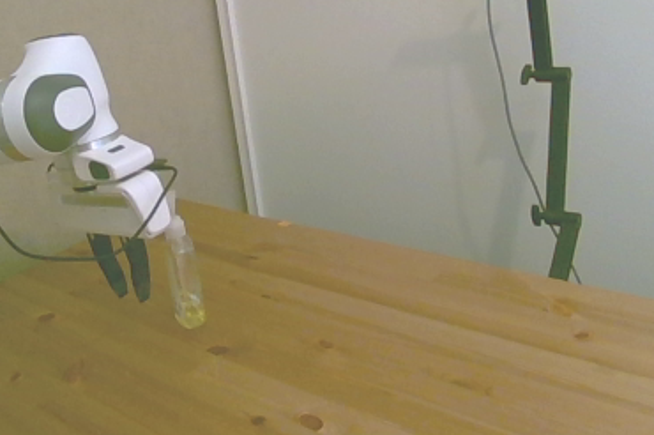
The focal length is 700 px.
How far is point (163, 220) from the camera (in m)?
0.831
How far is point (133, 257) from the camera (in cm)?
86.9
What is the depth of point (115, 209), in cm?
84.7
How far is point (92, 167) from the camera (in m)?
0.819
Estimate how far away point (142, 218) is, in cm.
81.4
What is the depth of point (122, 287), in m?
0.933
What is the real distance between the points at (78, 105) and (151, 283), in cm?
26.4
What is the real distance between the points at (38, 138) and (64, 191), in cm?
19.4
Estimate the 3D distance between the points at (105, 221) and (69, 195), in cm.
7.2
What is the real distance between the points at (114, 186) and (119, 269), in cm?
16.6
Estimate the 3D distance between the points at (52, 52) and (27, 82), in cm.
6.8
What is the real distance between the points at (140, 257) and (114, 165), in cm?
14.1
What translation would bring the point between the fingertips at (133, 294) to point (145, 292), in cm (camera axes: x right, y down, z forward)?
2.1, -0.9, -2.5
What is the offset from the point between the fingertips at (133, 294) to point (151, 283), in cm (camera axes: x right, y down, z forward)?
2.7, -1.9, -2.0
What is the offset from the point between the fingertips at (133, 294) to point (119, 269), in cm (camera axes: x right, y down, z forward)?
-2.2, -3.0, 1.3
